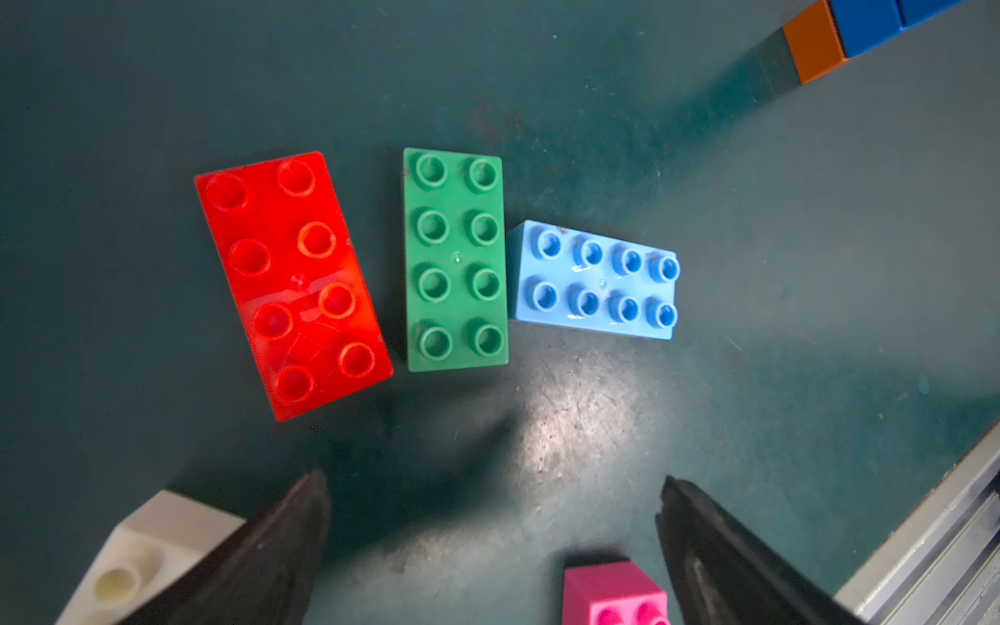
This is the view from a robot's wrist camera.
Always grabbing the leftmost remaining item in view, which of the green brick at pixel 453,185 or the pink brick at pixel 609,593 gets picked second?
The pink brick.
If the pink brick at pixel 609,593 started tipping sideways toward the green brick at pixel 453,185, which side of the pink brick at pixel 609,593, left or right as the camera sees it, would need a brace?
Left.
